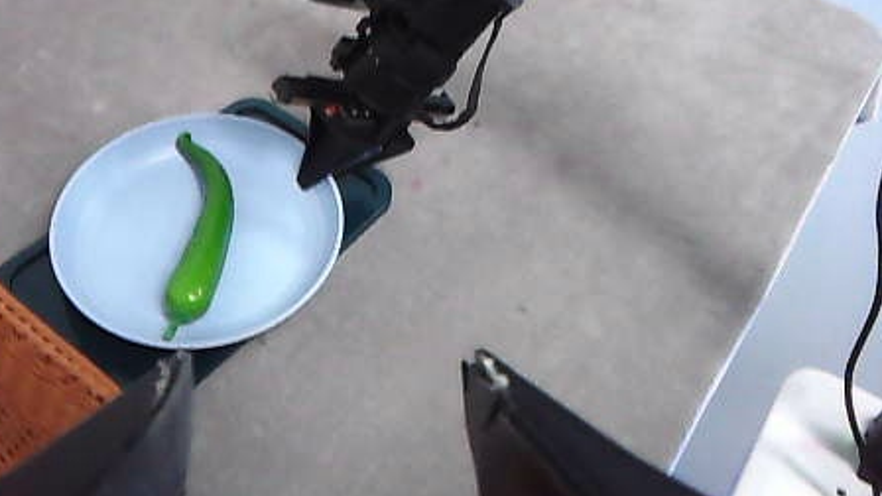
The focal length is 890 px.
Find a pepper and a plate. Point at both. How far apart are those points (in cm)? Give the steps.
Pepper: at (191, 284), depth ≈ 60.1 cm
Plate: at (126, 211), depth ≈ 66.2 cm
Offset across the image ≈ 7.5 cm
Depth offset = 66.2 − 60.1 = 6.1 cm
Total distance = √(offset across the image² + depth offset²) = √(7.5² + 6.1²) = 9.7 cm
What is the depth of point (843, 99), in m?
0.789
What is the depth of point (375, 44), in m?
0.548
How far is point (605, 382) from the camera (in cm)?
59.1
